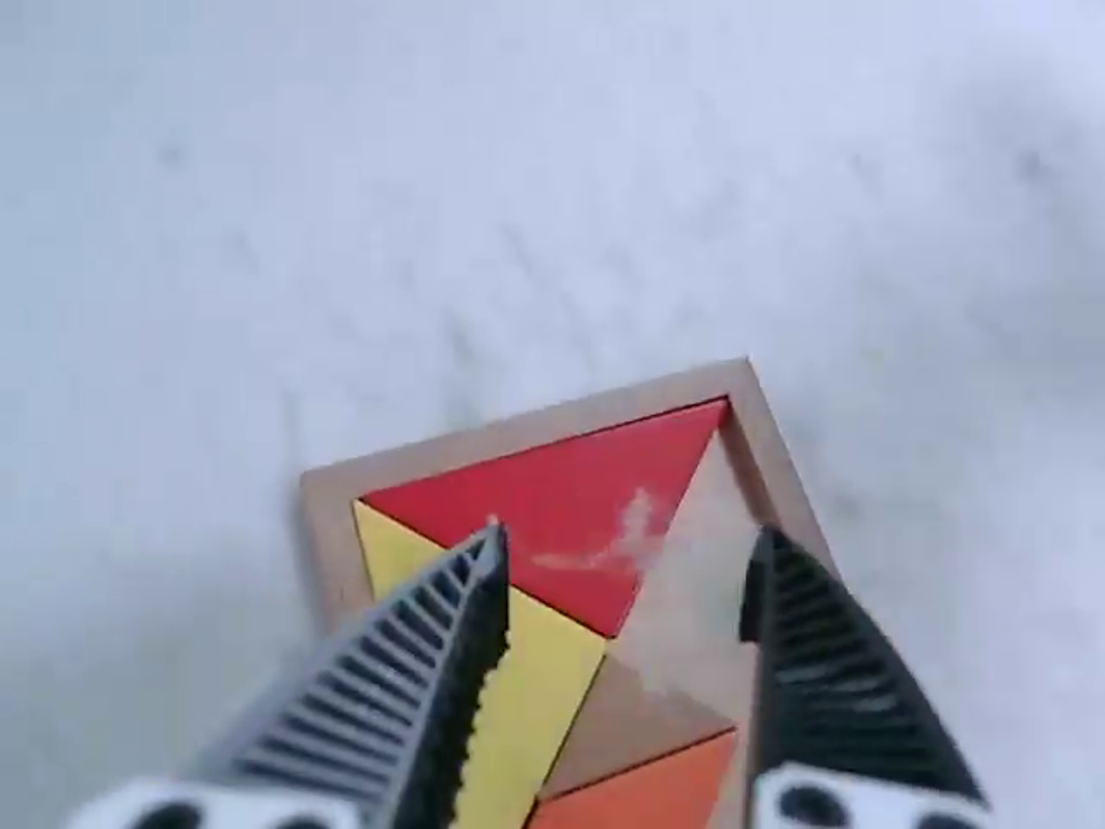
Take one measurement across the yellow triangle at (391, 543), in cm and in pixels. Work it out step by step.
Real span ≈ 1.3 cm
Endpoints: (362, 551), (421, 537)
Span in pixels = √((421 − 362)² + (551 − 537)²) = 61 px
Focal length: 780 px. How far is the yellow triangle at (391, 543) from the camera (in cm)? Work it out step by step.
Depth = focal length × real span / span in pixels = 780 × 1.3 / 61 = 16.6 cm
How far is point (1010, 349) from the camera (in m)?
0.22
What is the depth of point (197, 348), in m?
0.19
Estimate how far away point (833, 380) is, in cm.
21.2
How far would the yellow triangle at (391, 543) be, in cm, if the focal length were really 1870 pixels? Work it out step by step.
Depth = focal length × real span / span in pixels = 1870 × 1.3 / 61 = 39.9 cm
